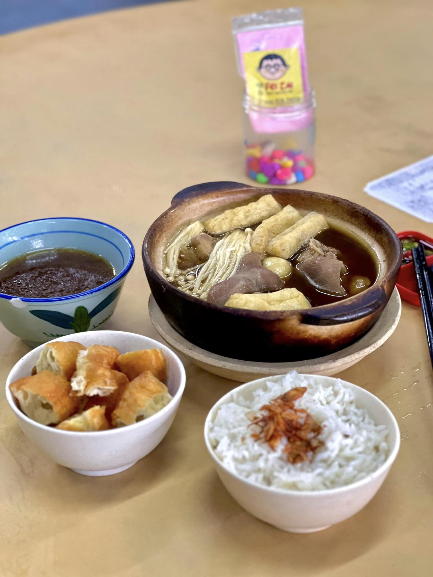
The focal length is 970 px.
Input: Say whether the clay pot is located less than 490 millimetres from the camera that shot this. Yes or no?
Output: no
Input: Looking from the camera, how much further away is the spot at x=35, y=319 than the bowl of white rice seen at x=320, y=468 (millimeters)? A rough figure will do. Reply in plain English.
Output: Estimated 140 millimetres.
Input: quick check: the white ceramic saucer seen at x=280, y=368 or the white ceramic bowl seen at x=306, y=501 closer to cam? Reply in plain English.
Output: The nearer one is the white ceramic bowl.
